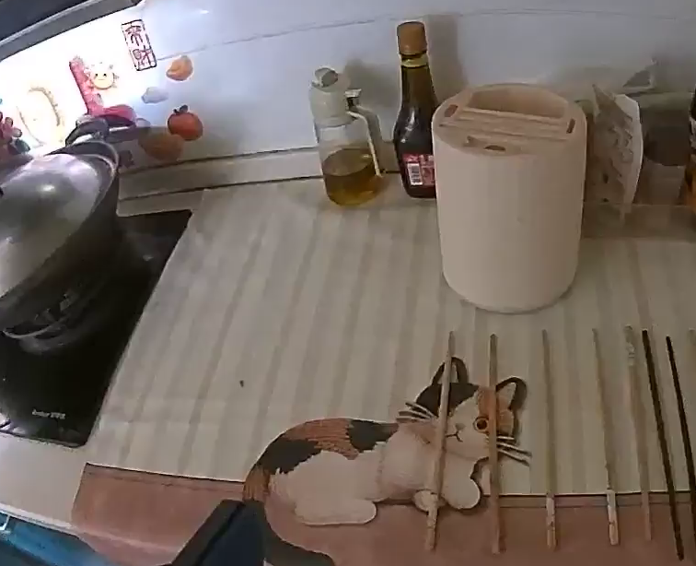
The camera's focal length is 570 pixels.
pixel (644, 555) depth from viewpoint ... 39 centimetres
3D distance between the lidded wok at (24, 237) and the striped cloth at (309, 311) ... 41 centimetres
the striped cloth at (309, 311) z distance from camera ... 67 centimetres
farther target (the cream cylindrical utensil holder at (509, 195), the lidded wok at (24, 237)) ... the lidded wok
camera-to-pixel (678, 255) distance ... 61 centimetres
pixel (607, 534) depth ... 41 centimetres
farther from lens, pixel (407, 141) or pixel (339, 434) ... pixel (407, 141)
